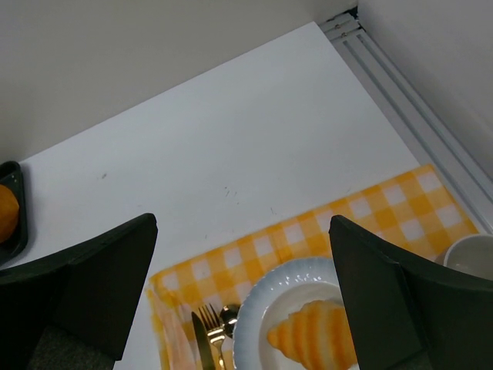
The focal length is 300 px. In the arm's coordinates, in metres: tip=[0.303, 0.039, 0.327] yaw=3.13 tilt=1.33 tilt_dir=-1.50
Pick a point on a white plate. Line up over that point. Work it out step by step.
White plate: pixel (300, 281)
Going straight down, the gripper lands at: (313, 289)
Gap right in the image ~ -0.015 m
Gap up in the image ~ 0.010 m
Image right, in the arm's axes = (cos(yaw), sin(yaw)) = (cos(3.13), sin(3.13)) = (-1.000, 0.012)
Image up, in the arm's axes = (-sin(yaw), cos(yaw)) = (-0.012, -1.000)
Move = gap right * image right + gap up * image up = -0.015 * (-1.000, 0.012) + 0.010 * (-0.012, -1.000) = (0.015, -0.010) m
New position = tip + move = (0.303, 0.039) + (0.015, -0.010) = (0.318, 0.029) m
Distance to move = sqrt(0.015**2 + (-0.010)**2) = 0.018 m
Lined up already (within 0.02 m)? 0.018 < 0.02, so yes
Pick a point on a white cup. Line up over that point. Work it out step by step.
White cup: pixel (470, 256)
Going straight down, the gripper lands at: (313, 289)
Gap right in the image ~ 0.182 m
Gap up in the image ~ 0.028 m
Image right, in the arm's axes = (cos(yaw), sin(yaw)) = (cos(3.13), sin(3.13)) = (-1.000, 0.012)
Image up, in the arm's axes = (-sin(yaw), cos(yaw)) = (-0.012, -1.000)
Move = gap right * image right + gap up * image up = 0.182 * (-1.000, 0.012) + 0.028 * (-0.012, -1.000) = (-0.182, -0.026) m
New position = tip + move = (0.303, 0.039) + (-0.182, -0.026) = (0.121, 0.013) m
Distance to move = sqrt((-0.182)**2 + (-0.026)**2) = 0.184 m
Lined up already (within 0.02 m)? 0.184 >= 0.02, so no
